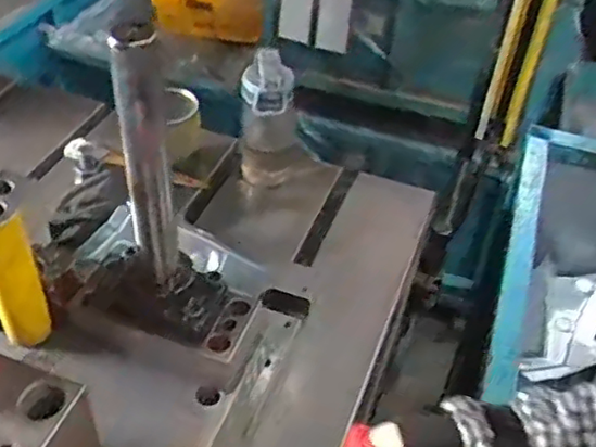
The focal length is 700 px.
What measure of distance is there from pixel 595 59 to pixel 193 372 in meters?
2.308

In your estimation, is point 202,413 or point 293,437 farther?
point 293,437

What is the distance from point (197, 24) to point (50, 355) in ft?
5.989

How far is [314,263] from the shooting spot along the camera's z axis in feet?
2.831

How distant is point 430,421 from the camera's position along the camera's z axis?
1535mm

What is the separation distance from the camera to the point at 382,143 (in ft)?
6.402

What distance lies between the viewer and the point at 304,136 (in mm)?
1985

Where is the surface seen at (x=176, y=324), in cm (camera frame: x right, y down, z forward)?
(-9.7, 8.1, 55.3)

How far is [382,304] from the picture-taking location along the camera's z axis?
935mm

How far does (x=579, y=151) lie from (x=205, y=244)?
69.6cm

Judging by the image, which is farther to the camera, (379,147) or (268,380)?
(379,147)

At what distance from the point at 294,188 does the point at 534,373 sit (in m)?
0.599

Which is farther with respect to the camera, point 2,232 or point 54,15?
point 54,15

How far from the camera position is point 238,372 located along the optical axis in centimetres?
58.4

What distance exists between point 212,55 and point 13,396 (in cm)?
200.1

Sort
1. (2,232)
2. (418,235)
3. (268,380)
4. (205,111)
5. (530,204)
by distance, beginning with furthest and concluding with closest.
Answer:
(205,111) → (530,204) → (418,235) → (268,380) → (2,232)

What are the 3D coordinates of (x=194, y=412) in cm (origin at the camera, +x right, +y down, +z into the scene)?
(-8.3, 15.3, 56.2)

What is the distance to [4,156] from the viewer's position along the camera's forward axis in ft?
3.629

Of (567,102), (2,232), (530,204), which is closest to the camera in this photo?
(2,232)

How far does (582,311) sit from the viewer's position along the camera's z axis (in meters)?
1.274

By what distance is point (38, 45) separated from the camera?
2199 mm

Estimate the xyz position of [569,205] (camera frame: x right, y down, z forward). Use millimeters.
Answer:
(467, -31, 1224)

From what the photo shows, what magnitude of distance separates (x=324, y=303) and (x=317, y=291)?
0.93 inches
